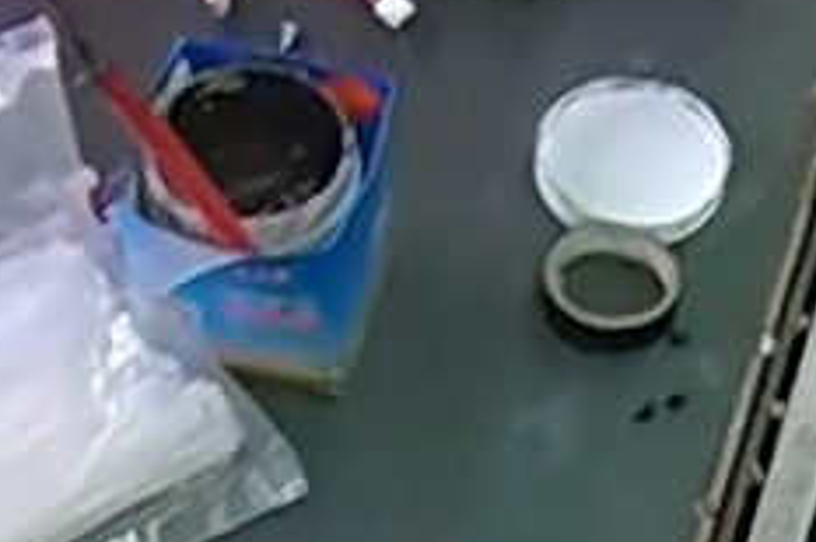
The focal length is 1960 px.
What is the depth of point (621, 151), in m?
0.887
